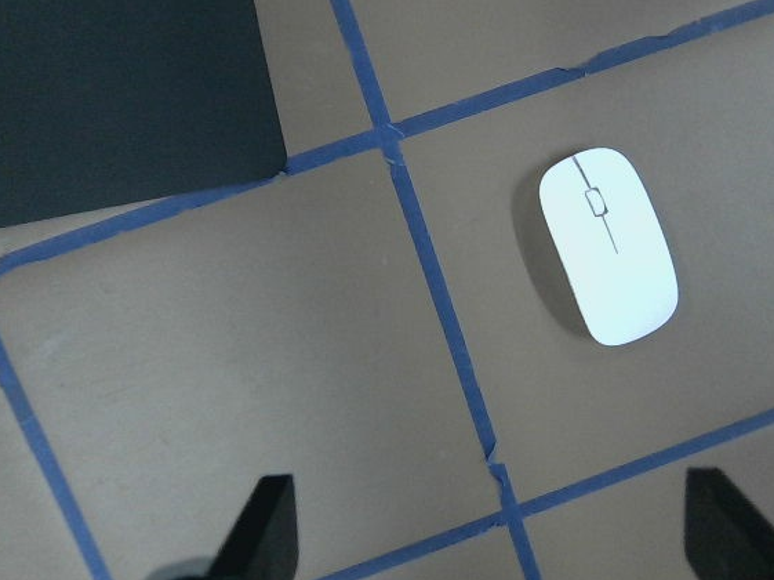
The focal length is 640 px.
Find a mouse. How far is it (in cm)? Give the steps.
Location: (599, 213)
Edges: (576, 153), (645, 335)
Size in pixels = sqrt((645 - 576)^2 + (335 - 153)^2) = 195 px
Real size: about 11.1 cm
Distance = focal length * real size / size in pixels = 640 * 11.1 / 195 = 36.4 cm
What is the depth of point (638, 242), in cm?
34.8
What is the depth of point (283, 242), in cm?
35.3
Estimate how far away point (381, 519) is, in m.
0.384
